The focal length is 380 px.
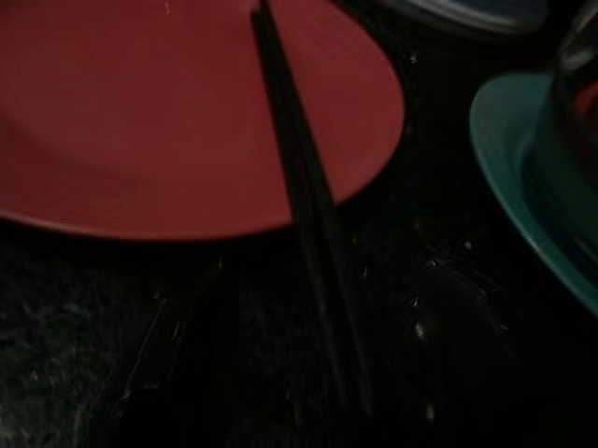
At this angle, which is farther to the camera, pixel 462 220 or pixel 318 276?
pixel 462 220

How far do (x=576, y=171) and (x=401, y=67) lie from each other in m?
0.13

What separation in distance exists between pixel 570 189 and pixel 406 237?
0.06m

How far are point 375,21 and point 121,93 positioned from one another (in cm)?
18.8

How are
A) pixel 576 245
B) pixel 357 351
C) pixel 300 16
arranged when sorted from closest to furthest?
pixel 357 351, pixel 576 245, pixel 300 16

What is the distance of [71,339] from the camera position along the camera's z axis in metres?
0.09

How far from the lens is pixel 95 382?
0.08 meters

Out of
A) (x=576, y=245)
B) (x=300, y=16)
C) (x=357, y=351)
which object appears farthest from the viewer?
(x=300, y=16)

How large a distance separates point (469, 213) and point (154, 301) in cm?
12.9

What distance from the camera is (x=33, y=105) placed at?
0.14 m

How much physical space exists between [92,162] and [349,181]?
87mm

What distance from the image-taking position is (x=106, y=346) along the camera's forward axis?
87 millimetres

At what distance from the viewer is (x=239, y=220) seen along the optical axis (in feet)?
0.34

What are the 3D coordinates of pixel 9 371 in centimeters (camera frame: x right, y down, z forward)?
(-6.8, 3.7, 8.8)

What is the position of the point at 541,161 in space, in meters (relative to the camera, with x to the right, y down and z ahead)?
(0.101, -0.022, 0.157)

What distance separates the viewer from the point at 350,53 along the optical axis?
200 millimetres

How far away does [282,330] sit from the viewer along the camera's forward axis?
0.10 m

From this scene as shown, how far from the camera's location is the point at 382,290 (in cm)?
12.2

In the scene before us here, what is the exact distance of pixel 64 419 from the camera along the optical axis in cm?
8.1

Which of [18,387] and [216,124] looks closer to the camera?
[18,387]

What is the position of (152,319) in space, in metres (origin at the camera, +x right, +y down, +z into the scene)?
(-0.034, 0.024, 0.086)

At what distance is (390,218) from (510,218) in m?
0.05

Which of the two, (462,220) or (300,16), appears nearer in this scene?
(462,220)
